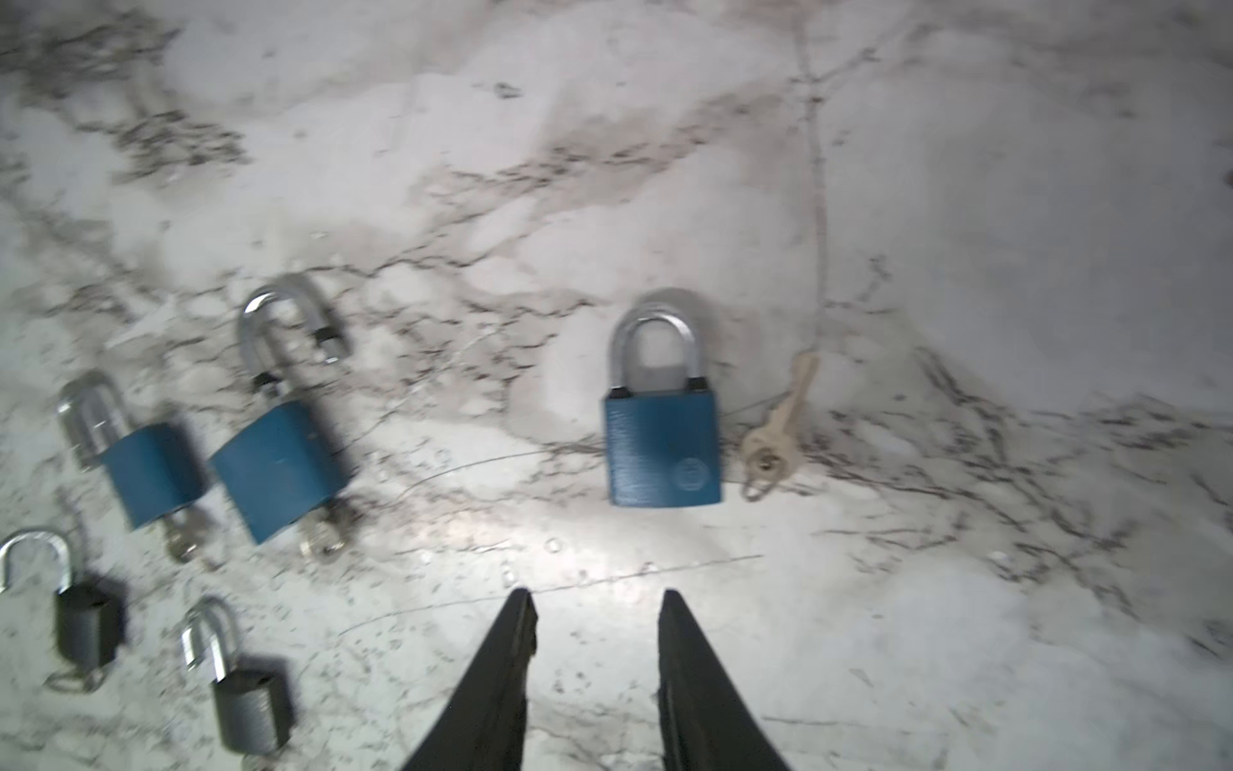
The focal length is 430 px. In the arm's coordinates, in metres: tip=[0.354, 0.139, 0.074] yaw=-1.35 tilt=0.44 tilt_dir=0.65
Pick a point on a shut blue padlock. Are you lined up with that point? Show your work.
Shut blue padlock: at (663, 446)
Where the gripper would land: (626, 505)
Error right in the image ≈ 0.013 m
Error up in the image ≈ 0.024 m
Image right, in the arm's axes = (cos(yaw), sin(yaw)) = (cos(-1.35), sin(-1.35)) = (0.219, -0.976)
Image up, in the arm's axes = (-sin(yaw), cos(yaw)) = (0.976, 0.219)
Move = error right × image right + error up × image up = 0.013 × (0.219, -0.976) + 0.024 × (0.976, 0.219) = (0.026, -0.007) m
Target = tip + move = (0.354, 0.139) + (0.026, -0.007) = (0.380, 0.132) m
Distance to move = √(0.026² + (-0.007)²) = 0.027 m
Lined up (within 0.02 m)? 0.027 ≥ 0.02, so no
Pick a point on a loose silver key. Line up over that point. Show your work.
Loose silver key: at (774, 433)
Where the gripper would land: (626, 505)
Error right in the image ≈ 0.050 m
Error up in the image ≈ 0.027 m
Image right, in the arm's axes = (cos(yaw), sin(yaw)) = (cos(-1.35), sin(-1.35)) = (0.219, -0.976)
Image up, in the arm's axes = (-sin(yaw), cos(yaw)) = (0.976, 0.219)
Move = error right × image right + error up × image up = 0.050 × (0.219, -0.976) + 0.027 × (0.976, 0.219) = (0.037, -0.043) m
Target = tip + move = (0.354, 0.139) + (0.037, -0.043) = (0.391, 0.096) m
Distance to move = √(0.037² + (-0.043)²) = 0.057 m
Lined up to begin with (within 0.02 m)? 0.057 ≥ 0.02, so no
